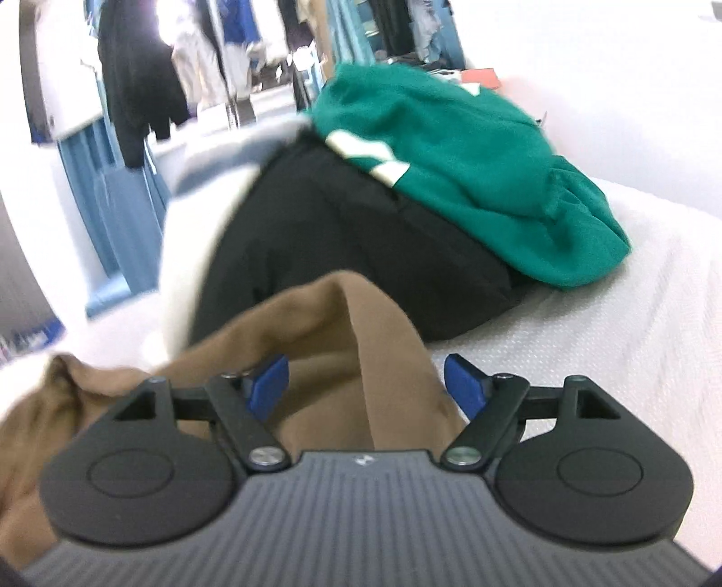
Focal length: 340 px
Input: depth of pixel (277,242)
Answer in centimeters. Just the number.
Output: 31.2
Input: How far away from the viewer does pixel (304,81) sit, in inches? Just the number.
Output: 49.1
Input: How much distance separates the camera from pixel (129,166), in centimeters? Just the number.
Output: 103.6
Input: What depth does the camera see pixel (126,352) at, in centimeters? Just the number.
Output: 43.5
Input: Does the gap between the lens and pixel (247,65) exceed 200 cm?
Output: No
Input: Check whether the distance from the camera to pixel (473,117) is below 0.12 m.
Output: No
